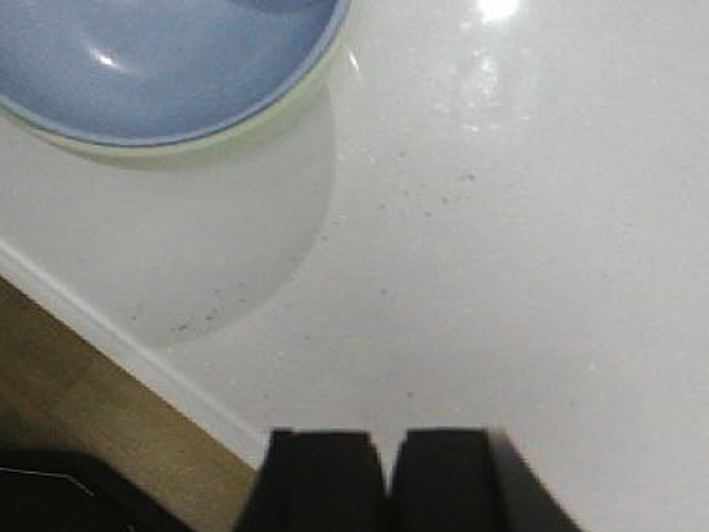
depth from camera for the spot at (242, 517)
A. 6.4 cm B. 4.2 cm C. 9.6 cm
C
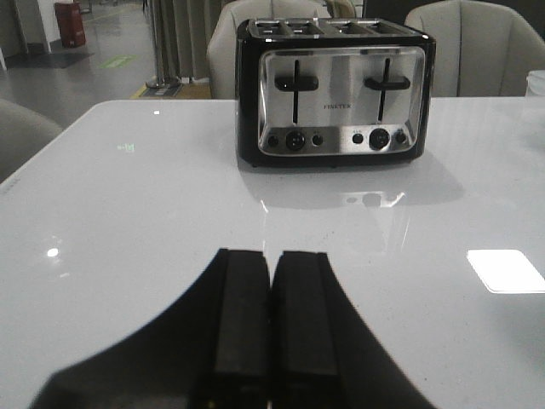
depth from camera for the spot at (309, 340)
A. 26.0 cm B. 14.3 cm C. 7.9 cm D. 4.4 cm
C
